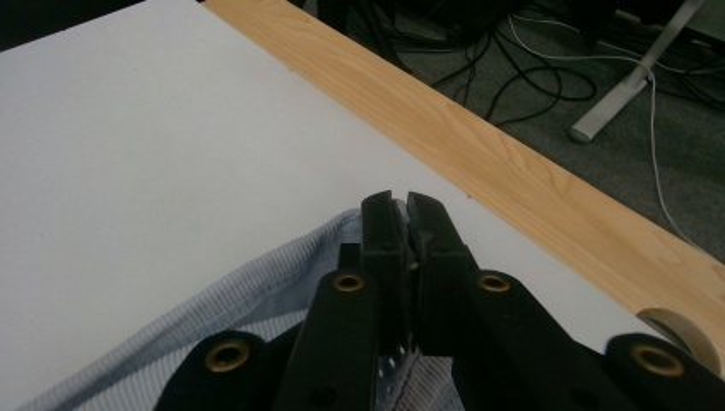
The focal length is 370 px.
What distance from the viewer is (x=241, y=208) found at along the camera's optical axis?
0.25m

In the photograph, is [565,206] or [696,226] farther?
[696,226]

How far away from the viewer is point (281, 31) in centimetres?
40.9

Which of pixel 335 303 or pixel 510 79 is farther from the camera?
pixel 510 79

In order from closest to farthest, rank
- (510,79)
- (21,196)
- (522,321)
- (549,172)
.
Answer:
(522,321), (21,196), (549,172), (510,79)

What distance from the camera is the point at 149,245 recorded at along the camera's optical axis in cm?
23.4

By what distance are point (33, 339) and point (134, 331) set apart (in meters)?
0.05

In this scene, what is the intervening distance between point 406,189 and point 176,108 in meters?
0.20

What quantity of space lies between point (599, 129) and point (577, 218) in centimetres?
114.8

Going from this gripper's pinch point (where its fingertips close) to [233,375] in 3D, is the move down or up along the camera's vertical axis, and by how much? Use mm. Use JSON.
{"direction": "down", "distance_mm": 19}

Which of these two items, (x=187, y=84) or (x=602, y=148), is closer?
(x=187, y=84)

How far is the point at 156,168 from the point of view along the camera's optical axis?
0.27m

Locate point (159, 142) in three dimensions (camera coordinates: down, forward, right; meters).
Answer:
(-0.048, 0.284, -0.155)

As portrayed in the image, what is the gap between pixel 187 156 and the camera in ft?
0.91

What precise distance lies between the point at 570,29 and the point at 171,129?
1848 mm

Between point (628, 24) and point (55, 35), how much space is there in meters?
2.07

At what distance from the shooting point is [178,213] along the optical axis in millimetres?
249

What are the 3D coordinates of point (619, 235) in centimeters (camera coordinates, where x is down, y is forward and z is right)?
(2.3, 27.7, 19.4)

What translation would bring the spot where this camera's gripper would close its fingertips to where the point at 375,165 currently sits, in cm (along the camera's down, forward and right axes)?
(-3.6, 16.8, 0.1)

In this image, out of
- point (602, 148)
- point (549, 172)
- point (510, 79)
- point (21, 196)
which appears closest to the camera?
point (21, 196)

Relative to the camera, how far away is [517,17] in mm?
1659

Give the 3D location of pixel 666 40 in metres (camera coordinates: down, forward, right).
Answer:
(-0.544, 1.220, 1.005)

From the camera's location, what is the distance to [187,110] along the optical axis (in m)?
0.30

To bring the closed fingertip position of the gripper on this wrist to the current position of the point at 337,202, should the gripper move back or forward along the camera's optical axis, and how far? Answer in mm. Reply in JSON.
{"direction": "forward", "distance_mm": 146}

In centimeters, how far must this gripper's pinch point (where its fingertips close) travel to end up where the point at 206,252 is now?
16.3

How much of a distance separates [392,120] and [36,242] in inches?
10.77

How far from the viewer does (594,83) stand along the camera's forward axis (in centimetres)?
141.0
